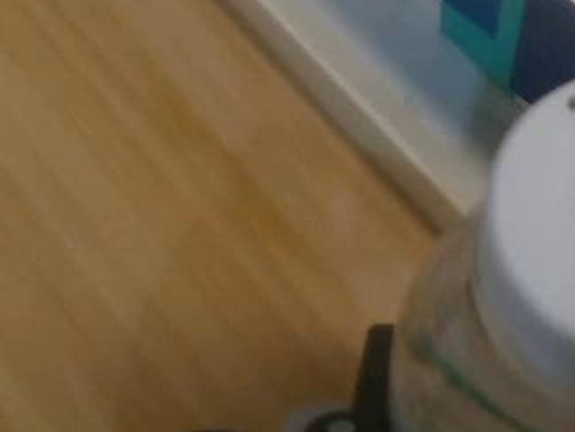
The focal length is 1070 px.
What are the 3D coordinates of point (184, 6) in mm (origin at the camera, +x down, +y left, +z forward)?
(-69, 33, 351)

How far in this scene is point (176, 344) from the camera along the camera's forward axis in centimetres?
31.5

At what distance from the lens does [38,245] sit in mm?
329

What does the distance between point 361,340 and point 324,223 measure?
0.038 metres

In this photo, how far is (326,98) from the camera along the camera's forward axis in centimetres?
33.1

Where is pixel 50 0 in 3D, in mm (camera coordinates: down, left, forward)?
(-71, 77, 355)

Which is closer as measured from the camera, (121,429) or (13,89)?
(121,429)

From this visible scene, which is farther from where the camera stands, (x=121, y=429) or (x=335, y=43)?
(x=335, y=43)

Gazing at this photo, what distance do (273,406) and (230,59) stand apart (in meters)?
0.112

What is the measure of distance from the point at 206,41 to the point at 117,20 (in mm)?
30

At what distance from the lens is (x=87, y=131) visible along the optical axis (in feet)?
1.114

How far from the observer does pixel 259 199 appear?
1.076ft

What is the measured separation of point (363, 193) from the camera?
1.068ft

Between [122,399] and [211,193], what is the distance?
6.6 centimetres

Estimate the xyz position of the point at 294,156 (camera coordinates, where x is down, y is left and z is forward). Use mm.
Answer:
(-18, -2, 332)

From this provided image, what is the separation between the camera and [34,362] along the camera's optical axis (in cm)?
31.7

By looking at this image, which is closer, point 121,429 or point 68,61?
point 121,429

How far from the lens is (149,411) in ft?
1.014

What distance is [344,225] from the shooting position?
0.323 m

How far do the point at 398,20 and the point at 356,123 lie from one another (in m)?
0.045

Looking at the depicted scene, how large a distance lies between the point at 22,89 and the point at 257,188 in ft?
0.273
